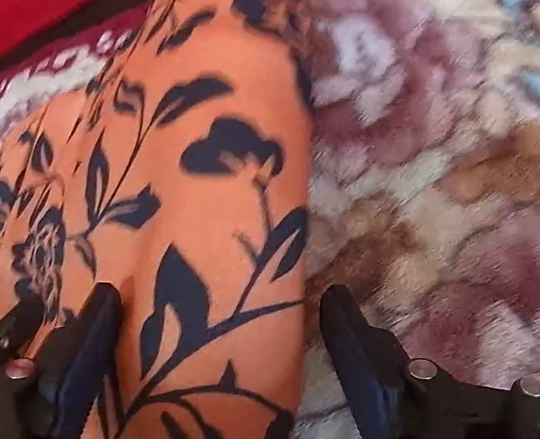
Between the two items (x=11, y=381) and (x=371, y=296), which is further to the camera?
(x=371, y=296)

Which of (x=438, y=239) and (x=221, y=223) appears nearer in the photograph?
(x=221, y=223)

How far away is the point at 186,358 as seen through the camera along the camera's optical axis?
0.095 metres

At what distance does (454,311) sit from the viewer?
5.17 inches

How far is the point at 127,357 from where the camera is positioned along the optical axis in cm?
10.1

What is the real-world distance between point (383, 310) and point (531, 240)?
6.3 centimetres

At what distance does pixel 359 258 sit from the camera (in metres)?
0.154

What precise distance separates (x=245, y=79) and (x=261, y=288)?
6.5cm

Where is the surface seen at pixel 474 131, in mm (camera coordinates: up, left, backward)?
(35, -89, -154)

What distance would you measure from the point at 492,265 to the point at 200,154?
0.111 metres

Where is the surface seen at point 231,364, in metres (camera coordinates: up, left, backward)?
(-0.036, 0.009, -0.094)

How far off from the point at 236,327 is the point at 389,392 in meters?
0.041

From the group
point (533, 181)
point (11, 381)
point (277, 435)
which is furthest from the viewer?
point (533, 181)

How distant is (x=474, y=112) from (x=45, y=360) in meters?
0.180

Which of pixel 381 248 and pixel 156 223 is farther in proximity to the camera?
pixel 381 248

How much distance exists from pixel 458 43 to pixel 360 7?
0.213 feet

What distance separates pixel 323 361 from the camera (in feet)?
0.469

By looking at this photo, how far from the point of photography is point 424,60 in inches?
6.99

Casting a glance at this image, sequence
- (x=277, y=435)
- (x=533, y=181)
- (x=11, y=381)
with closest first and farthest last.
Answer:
1. (x=11, y=381)
2. (x=277, y=435)
3. (x=533, y=181)

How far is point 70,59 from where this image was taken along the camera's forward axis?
0.344 metres

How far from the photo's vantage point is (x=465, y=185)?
0.147 meters

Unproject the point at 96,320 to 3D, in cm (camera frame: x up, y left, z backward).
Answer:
(-2.7, 4.3, -9.3)

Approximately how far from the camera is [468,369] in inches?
4.79
